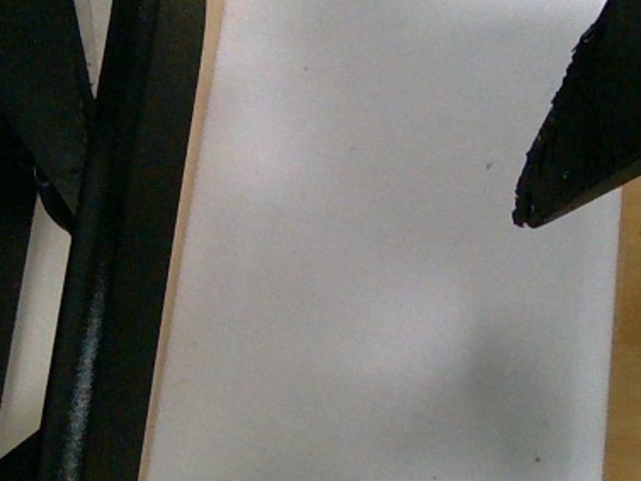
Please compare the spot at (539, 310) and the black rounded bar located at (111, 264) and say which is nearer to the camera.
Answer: The black rounded bar located at (111, 264).
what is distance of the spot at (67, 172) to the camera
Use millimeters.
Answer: Approx. 97 mm.
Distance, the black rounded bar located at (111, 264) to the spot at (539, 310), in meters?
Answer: Approx. 0.172 m.
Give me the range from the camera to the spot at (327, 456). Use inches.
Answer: Approx. 9.3 in.
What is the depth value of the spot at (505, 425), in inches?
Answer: Approx. 8.6 in.
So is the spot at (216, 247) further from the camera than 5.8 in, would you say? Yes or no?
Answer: Yes.
